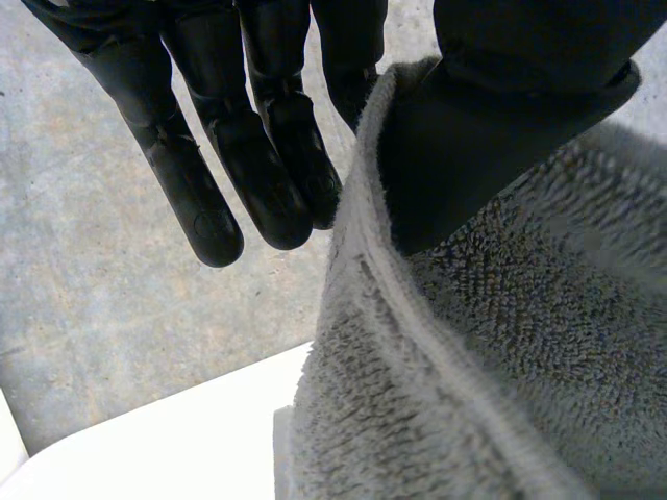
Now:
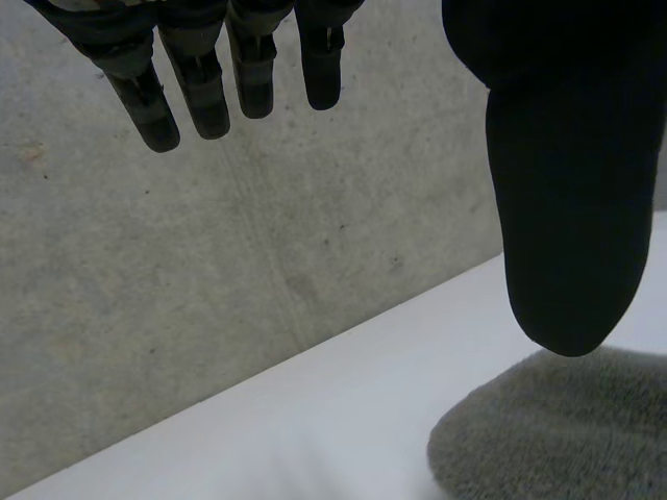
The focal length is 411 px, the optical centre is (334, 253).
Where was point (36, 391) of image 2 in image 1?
[158, 319]
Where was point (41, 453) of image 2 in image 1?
[160, 376]
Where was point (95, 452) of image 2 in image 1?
[204, 381]
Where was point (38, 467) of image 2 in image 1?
[157, 387]
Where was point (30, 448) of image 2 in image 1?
[152, 370]
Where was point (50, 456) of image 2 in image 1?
[167, 380]
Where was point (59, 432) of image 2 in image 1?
[175, 359]
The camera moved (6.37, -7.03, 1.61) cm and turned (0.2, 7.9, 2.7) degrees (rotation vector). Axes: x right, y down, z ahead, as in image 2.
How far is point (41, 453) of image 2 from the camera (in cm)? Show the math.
In image 1: (160, 376)
Lens distortion: small
Corrected for the turn = (160, 376) rotated by (-0.2, -7.9, -2.7) degrees = (95, 396)
Parallax in y = 396 - 453 = -57 px
Pixels from centre = 396 - 253 = 143 px
Depth = (focal length * move down - pixels from centre * move ahead) / parallax = (411 * (-7.03) - 143 * 1.61) / (-57) = (-2889.33 - 230.23) / (-57) = -3119.56 / (-57) = 54.7 cm
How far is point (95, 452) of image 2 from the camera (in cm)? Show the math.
In image 1: (204, 381)
Lens distortion: small
Corrected for the turn = (204, 381) rotated by (-0.2, -7.9, -2.7) degrees = (145, 397)
Parallax in y = 397 - 452 = -55 px
Pixels from centre = 397 - 253 = 144 px
Depth = (focal length * move down - pixels from centre * move ahead) / parallax = (411 * (-7.03) - 144 * 1.61) / (-55) = (-2889.33 - 231.84) / (-55) = -3121.17 / (-55) = 56.7 cm
